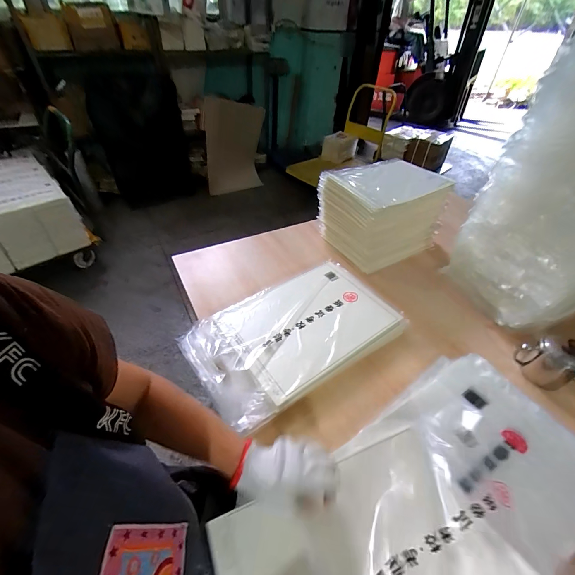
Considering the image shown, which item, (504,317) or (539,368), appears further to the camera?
(504,317)

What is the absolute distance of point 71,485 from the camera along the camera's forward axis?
0.202m

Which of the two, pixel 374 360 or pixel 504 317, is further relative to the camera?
pixel 504 317

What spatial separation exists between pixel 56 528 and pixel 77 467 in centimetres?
3.3

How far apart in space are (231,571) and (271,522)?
0.071m

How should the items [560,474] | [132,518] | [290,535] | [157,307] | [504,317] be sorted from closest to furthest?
[132,518] → [290,535] → [560,474] → [504,317] → [157,307]

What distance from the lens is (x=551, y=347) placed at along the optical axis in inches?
24.71

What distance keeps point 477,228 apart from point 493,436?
0.470 metres

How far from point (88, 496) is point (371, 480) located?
1.347ft

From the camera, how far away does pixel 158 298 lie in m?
1.928

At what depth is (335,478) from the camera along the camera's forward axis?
414mm

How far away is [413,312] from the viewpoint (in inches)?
32.95

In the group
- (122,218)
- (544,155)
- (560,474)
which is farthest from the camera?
(122,218)

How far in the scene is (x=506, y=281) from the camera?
719mm

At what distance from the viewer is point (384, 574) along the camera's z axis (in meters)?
0.367

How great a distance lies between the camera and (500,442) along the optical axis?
53.4 centimetres

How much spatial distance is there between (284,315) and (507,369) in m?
0.530

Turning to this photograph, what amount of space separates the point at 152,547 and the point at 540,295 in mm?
791

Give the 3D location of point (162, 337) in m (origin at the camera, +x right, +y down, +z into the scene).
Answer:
(-0.731, 0.292, 1.751)

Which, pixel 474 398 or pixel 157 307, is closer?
pixel 474 398

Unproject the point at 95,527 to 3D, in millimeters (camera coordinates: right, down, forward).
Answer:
(-134, 167, 208)

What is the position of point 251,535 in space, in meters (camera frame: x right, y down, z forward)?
(-0.049, 0.336, 0.405)

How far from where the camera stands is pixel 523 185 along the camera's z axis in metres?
0.602
